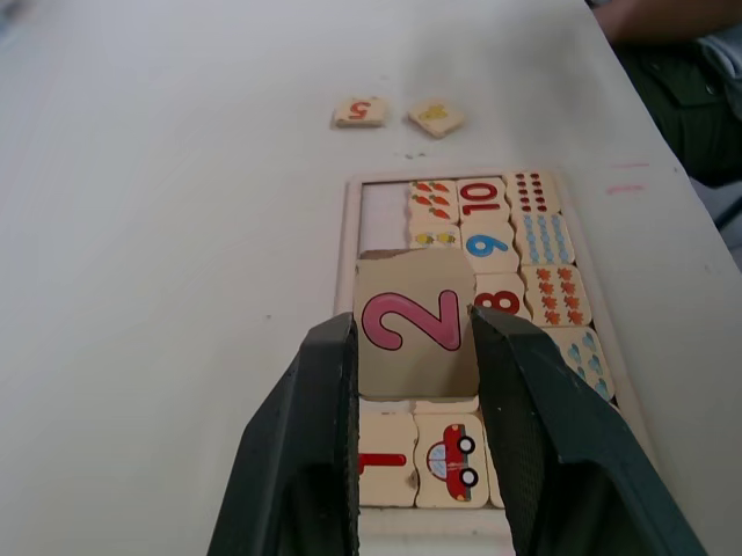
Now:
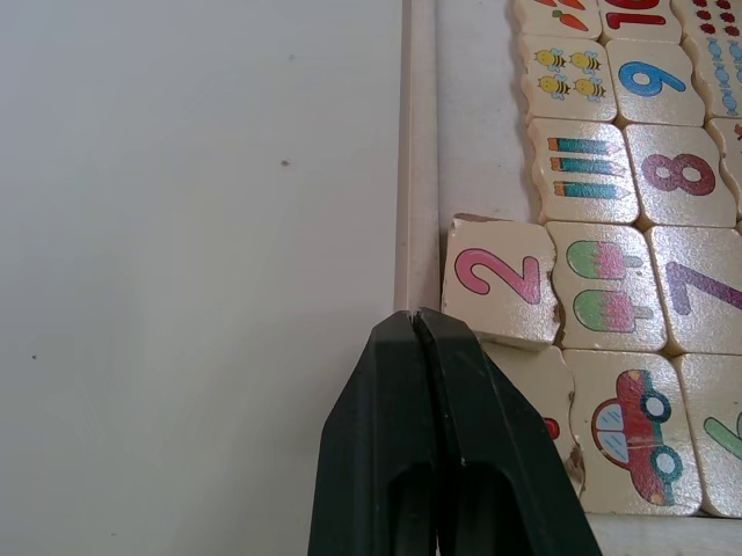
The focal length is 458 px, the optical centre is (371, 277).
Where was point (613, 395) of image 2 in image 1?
[441, 439]
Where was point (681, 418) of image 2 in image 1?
[480, 451]
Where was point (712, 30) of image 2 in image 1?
[529, 209]
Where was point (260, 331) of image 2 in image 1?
[246, 415]
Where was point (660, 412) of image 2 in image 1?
[468, 448]
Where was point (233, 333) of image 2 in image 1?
[232, 416]
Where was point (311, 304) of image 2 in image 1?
hidden
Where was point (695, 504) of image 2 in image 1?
[484, 500]
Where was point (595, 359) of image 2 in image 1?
[432, 419]
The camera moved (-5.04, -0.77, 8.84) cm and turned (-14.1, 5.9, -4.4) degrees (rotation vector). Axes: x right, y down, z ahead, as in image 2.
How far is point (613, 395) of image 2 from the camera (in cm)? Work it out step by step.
Same point in image 1: (441, 439)
Lens distortion: small
Corrected for the turn = (441, 439) rotated by (14.1, -5.9, 4.4) degrees = (383, 322)
Shift in x = 383 − 613 = -230 px
Pixels from centre = 383 − 371 = 12 px
Depth = (focal length × move right − pixels from centre × move ahead) / shift = (458 × (-5.04) − 12 × 8.84) / (-230) = (-2308.32 − 106.08) / (-230) = -2414.4 / (-230) = 10.5 cm
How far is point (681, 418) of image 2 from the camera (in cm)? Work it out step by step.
Same point in image 1: (480, 451)
Lens distortion: small
Corrected for the turn = (480, 451) rotated by (14.1, -5.9, 4.4) degrees = (418, 334)
Shift in x = 418 − 681 = -263 px
Pixels from centre = 418 − 371 = 47 px
Depth = (focal length × move right − pixels from centre × move ahead) / shift = (458 × (-5.04) − 47 × 8.84) / (-263) = (-2308.32 − 415.48) / (-263) = -2723.8 / (-263) = 10.4 cm
